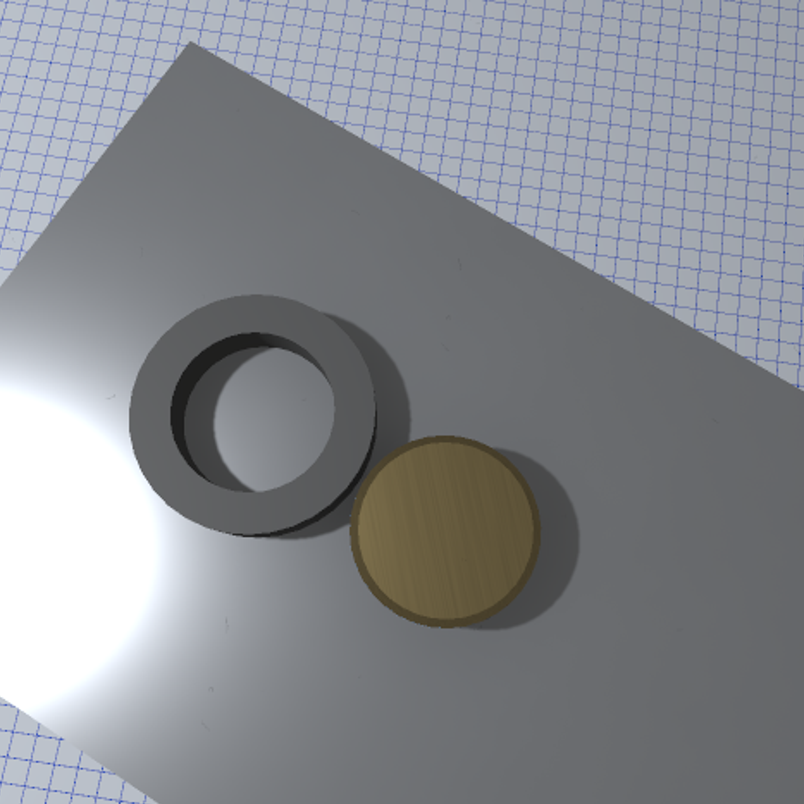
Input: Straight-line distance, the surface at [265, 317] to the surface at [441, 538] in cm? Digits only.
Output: 13.4
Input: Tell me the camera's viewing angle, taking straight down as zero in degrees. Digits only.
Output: 13
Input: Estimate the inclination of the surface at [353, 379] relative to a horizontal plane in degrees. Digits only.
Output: 0
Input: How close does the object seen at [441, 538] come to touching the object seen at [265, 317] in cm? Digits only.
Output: 0.5
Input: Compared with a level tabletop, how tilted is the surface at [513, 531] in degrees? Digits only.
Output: 0
